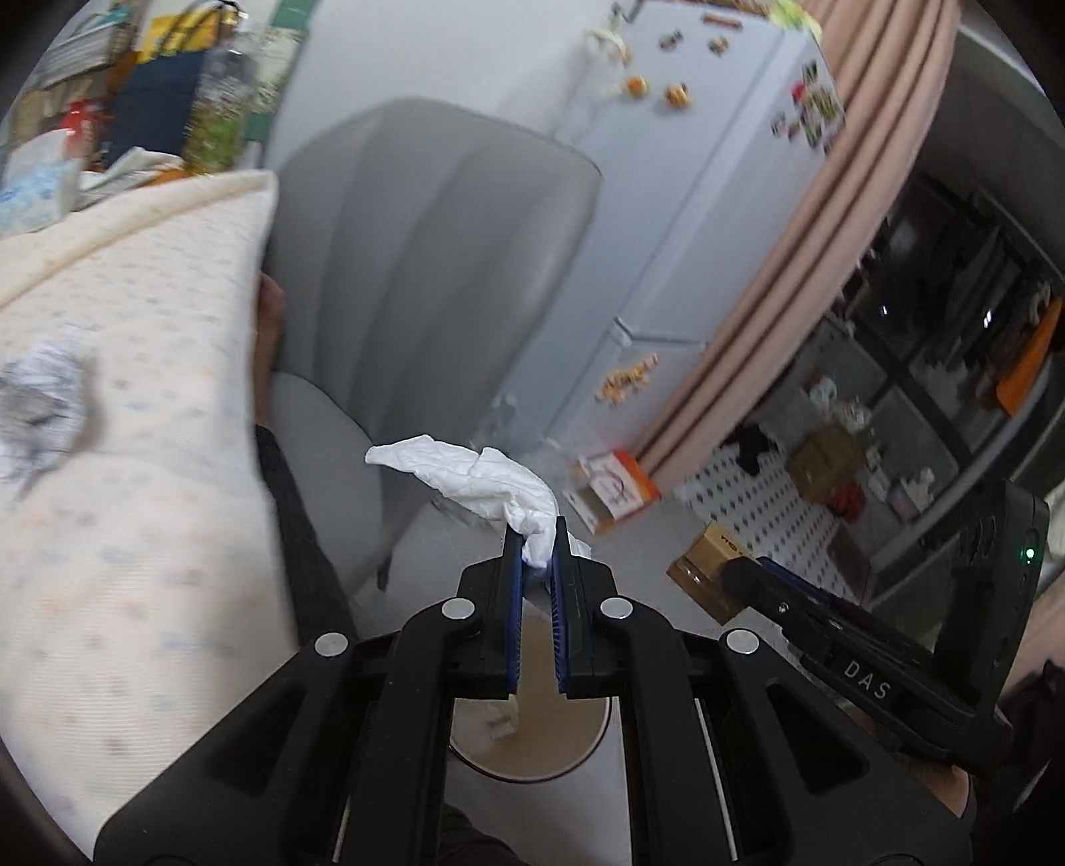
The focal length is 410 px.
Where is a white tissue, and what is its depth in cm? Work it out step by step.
Position in the image: (497, 488)
Edge pixels: (460, 504), (494, 449)
Size in the image = sqrt((494 - 460)**2 + (504 - 449)**2) = 65 px
True size ~ 2.2 cm
Depth = focal length * true size / size in the image = 410 * 2.2 / 65 = 13.9 cm
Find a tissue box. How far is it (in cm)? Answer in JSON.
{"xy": [697, 572], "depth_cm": 18.8}
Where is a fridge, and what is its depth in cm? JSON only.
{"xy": [704, 182], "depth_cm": 66.4}
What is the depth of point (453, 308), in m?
0.429
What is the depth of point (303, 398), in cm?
55.2
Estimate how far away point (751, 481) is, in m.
1.892
